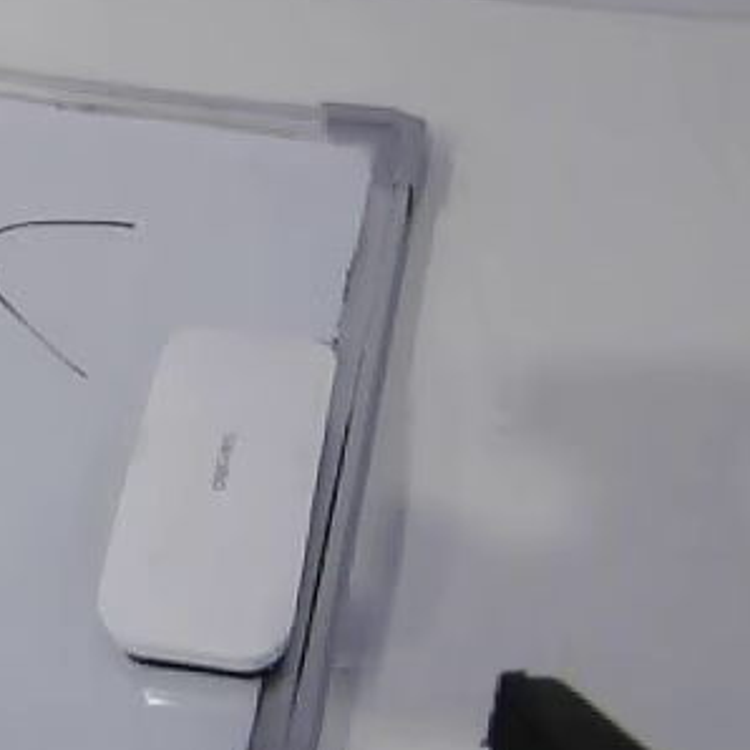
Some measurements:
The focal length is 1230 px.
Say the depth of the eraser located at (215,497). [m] About 0.386 meters.
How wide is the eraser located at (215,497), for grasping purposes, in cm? About 6.0 centimeters across.
